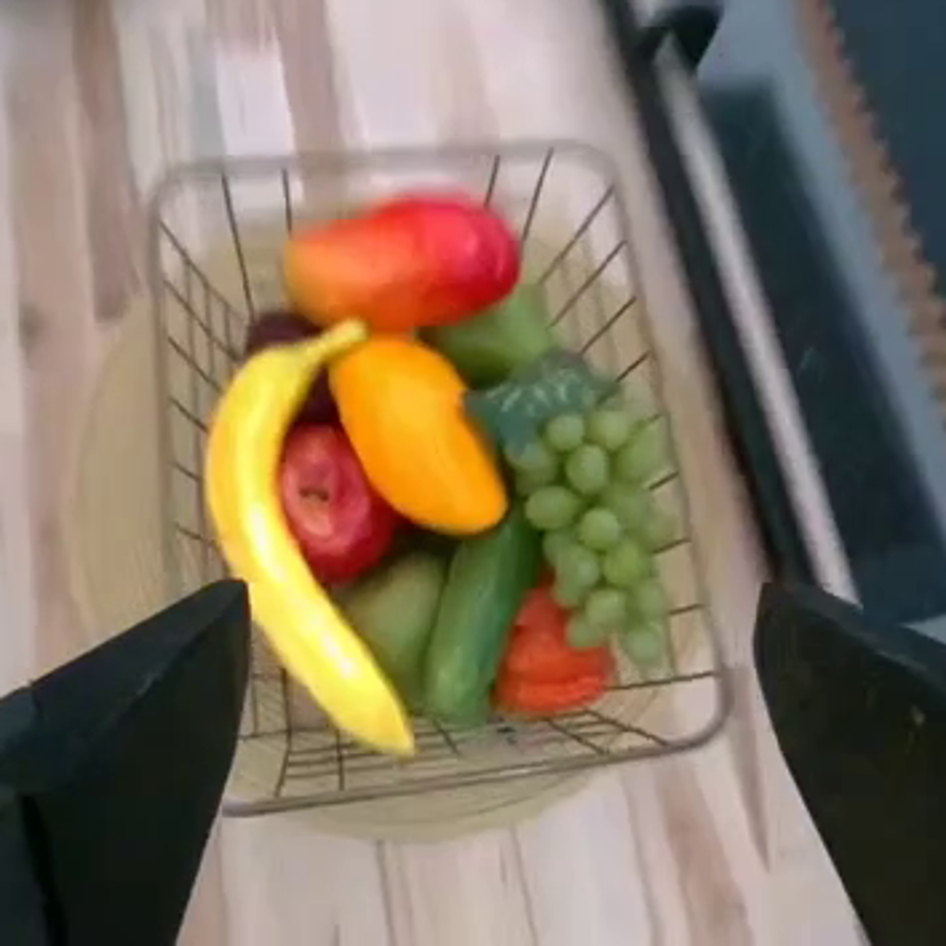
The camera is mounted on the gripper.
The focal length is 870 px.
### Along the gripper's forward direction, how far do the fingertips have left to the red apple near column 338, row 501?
26.6 cm from the fingertips.

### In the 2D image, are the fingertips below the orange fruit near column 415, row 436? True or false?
True.

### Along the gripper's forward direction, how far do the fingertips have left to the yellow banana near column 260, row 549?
22.8 cm from the fingertips.

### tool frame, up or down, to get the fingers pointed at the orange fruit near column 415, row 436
Go down.

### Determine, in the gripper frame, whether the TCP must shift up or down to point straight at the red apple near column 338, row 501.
Move the gripper down.

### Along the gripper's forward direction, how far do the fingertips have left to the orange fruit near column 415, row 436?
24.7 cm from the fingertips.

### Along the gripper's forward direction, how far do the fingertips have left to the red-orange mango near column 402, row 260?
30.1 cm from the fingertips.

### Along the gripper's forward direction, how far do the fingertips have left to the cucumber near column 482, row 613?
22.6 cm from the fingertips.

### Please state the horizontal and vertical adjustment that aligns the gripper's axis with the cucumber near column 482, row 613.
You'd move 1.4 cm to the right and 13.0 cm down.

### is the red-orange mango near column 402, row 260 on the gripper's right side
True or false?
false

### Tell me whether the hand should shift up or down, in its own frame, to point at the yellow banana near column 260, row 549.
Go down.

